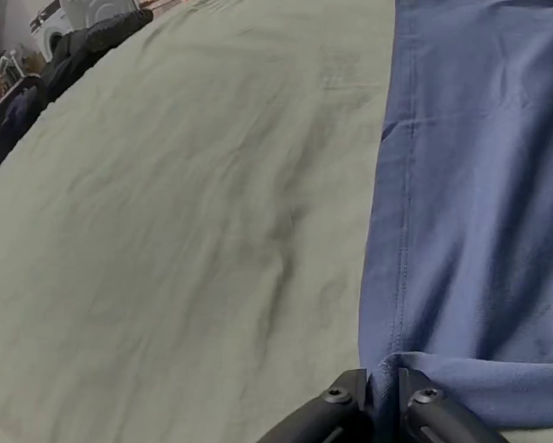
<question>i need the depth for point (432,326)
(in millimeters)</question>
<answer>Around 114 mm.</answer>
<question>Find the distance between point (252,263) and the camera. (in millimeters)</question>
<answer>Around 173 mm.</answer>
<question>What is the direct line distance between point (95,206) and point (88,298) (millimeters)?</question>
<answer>Around 98 mm.</answer>
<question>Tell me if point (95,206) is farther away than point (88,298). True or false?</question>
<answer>True.</answer>
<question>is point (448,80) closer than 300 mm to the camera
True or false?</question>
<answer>True.</answer>
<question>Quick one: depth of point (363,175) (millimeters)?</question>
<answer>Around 181 mm.</answer>
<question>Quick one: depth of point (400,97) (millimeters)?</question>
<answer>Around 214 mm.</answer>
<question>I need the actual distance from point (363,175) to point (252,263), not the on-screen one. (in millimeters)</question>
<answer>Around 76 mm.</answer>
